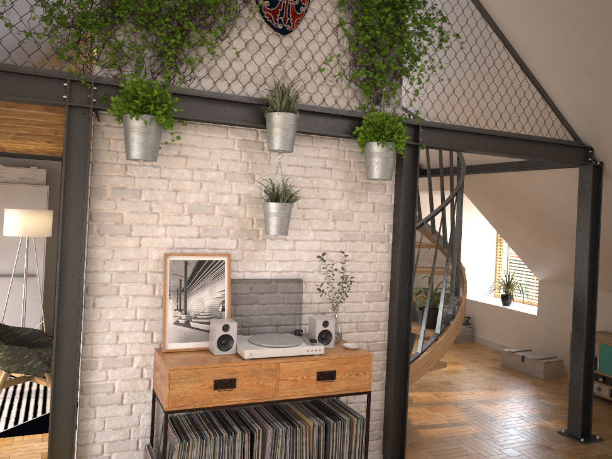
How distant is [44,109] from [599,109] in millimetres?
4057

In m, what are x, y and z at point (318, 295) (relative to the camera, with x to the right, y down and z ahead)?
(0.08, 0.45, 3.83)

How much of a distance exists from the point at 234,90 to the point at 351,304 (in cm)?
167

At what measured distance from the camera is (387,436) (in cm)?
404

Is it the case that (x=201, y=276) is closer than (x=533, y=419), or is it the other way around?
(x=201, y=276)

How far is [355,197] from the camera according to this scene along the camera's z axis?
12.8 feet

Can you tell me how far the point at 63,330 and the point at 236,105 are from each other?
5.47ft

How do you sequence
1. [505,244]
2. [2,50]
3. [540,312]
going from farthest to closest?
[505,244] → [540,312] → [2,50]

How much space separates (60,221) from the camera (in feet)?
10.1

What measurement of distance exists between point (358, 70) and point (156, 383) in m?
2.43

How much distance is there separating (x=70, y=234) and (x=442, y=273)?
3.39m

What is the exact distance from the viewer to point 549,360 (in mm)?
6701

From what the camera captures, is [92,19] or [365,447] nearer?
[92,19]

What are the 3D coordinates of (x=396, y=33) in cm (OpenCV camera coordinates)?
(64, -139, 390)

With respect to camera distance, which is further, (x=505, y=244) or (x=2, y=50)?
(x=505, y=244)

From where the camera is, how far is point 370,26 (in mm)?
3904

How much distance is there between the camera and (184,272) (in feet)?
11.2

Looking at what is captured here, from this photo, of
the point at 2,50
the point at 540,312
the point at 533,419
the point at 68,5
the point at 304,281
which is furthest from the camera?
the point at 540,312

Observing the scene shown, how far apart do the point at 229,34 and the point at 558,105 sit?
2816mm

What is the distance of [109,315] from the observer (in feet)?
10.8

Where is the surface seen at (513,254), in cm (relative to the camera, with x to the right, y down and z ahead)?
(324, 39, 872)

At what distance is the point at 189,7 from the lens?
3.34 metres

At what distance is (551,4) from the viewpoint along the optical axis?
3844 mm
